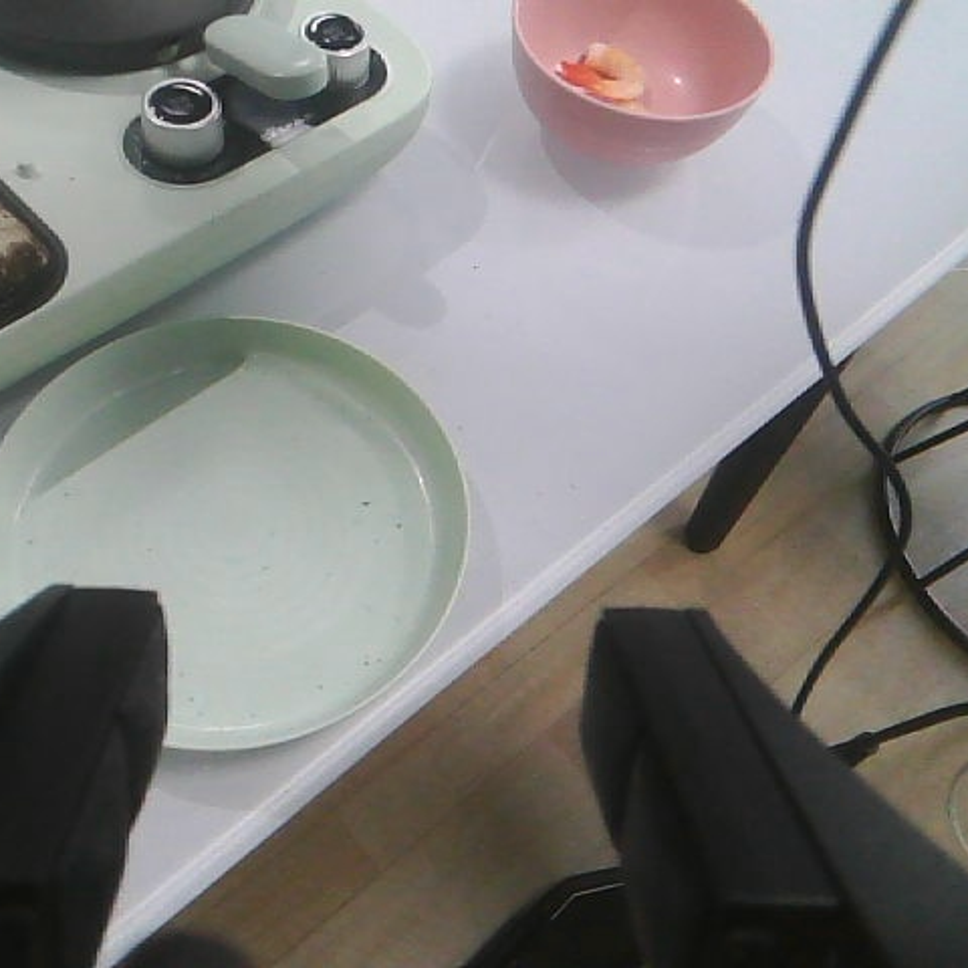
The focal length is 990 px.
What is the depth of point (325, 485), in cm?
40.5
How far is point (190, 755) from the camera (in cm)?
34.6
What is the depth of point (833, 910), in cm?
7.2
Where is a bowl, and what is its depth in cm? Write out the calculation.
Location: (702, 51)
Edges: (519, 82), (765, 82)
Size in pixels = 765 − 519 = 246 px
Physical size ≈ 12.2 cm
Depth = focal length × physical size ÷ size in pixels = 990 × 12.2 ÷ 246 = 49.1 cm
